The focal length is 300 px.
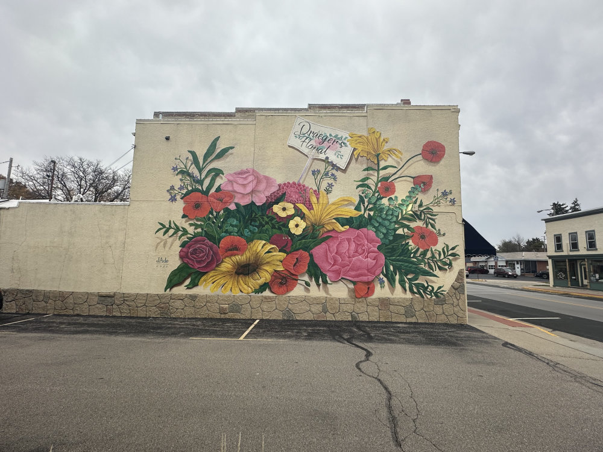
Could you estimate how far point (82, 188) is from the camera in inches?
1293

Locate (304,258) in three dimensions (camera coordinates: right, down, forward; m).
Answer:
(0.11, 1.09, 10.02)

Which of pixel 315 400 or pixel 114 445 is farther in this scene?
pixel 315 400

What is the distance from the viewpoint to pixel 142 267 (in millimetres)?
10352

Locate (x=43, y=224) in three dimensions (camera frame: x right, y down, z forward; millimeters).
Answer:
(-9475, -55, 10891)

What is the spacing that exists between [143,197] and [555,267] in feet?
135

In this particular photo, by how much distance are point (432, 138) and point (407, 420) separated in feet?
30.5

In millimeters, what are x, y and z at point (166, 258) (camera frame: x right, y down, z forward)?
(-4691, 1144, 10312)

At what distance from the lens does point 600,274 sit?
28453 millimetres

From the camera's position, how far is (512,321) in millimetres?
10984

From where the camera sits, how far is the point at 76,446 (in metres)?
3.05

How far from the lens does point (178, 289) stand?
1019 centimetres

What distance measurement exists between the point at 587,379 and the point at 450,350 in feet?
7.47

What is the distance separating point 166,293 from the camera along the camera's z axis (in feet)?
33.4

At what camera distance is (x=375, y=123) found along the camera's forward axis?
10.6 metres

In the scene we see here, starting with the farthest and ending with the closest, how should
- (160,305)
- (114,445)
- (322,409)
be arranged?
1. (160,305)
2. (322,409)
3. (114,445)

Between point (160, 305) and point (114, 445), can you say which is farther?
point (160, 305)

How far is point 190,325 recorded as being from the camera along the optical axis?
29.4 ft

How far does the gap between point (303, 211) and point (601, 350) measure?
8.77 meters

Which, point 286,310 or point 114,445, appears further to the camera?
point 286,310

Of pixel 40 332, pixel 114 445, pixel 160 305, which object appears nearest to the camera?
pixel 114 445

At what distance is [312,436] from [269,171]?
8479 mm

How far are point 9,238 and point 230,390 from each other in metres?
11.9
